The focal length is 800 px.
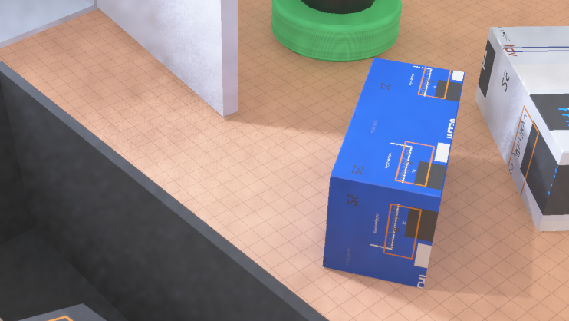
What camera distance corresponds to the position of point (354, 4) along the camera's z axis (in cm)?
67.2

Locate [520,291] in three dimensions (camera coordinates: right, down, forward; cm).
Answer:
(14.1, 7.8, 47.6)

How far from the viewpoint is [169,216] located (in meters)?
0.350

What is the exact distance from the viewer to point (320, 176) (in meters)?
0.557

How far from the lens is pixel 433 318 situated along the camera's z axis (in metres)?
0.458

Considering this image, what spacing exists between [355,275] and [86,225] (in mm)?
163

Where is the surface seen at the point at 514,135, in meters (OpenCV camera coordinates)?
(0.160, -0.017, 0.554)

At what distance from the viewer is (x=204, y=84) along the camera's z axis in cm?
61.3

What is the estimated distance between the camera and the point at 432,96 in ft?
1.668

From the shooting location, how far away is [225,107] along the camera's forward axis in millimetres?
602

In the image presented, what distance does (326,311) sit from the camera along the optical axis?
0.459 meters

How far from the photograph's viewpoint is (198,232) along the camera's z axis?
335 mm

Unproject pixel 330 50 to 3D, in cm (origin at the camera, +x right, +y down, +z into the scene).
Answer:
(3.8, -9.2, 66.9)

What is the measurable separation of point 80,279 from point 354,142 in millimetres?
181

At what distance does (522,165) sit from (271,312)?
0.937ft
